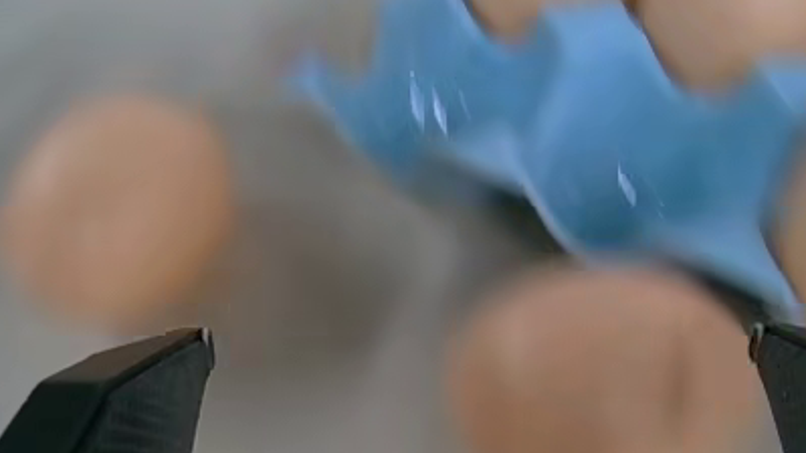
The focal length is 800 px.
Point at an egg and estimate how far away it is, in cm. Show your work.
Location: (114, 223)
Edges: (50, 309), (187, 109)
Apparent span = √((187 - 50)² + (309 - 109)²) = 242 px
Physical span ≈ 4.9 cm
Distance = focal length × physical span / apparent span = 800 × 4.9 / 242 = 16.2 cm
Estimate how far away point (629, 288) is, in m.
0.123
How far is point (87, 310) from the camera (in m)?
0.152
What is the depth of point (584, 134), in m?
0.174
